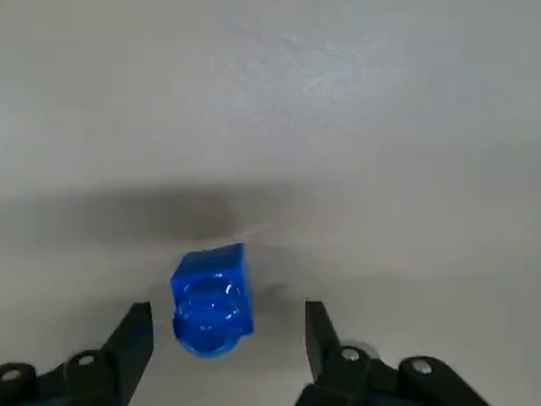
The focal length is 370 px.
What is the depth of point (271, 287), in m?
0.190
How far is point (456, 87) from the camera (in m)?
0.180
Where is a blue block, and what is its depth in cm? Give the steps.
Location: (210, 280)
Edge pixels: (175, 303), (251, 298)
Span in pixels = √((251 - 175)² + (303 - 298)²) = 76 px
Real span ≈ 3.0 cm
Distance from the camera = focal length × real span / span in pixels = 370 × 3.0 / 76 = 14.6 cm
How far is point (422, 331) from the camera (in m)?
0.193
